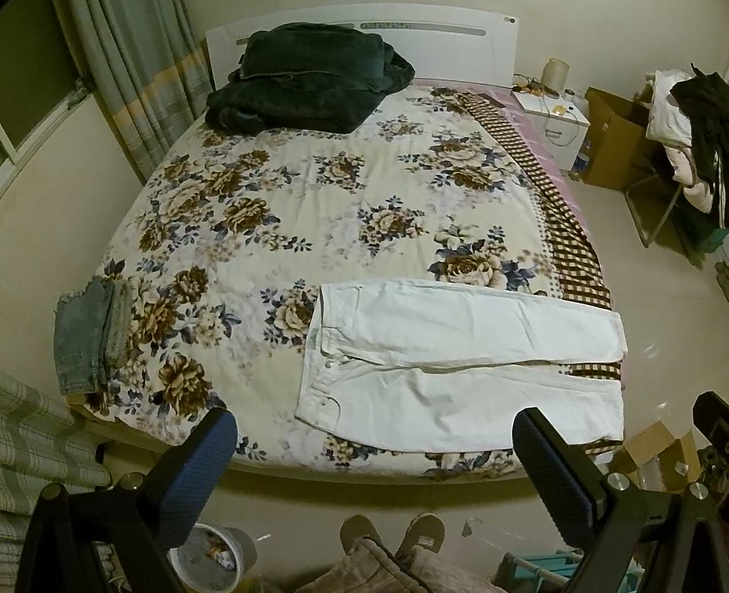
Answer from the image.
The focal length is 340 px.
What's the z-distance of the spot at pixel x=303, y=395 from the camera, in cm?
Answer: 76.3 cm
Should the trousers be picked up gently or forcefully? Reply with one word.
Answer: Gently
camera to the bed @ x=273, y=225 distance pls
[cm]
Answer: 102.7 cm
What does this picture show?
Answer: A bedroom seen from above, with clothes laid on a flower-patterned bed, a bedside cabinet, cardboard boxes and two dark gripper arms at the bottom.
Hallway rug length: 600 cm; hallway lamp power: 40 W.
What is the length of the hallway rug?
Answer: 600 cm
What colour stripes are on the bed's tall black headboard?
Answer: The headboard is white, not black.
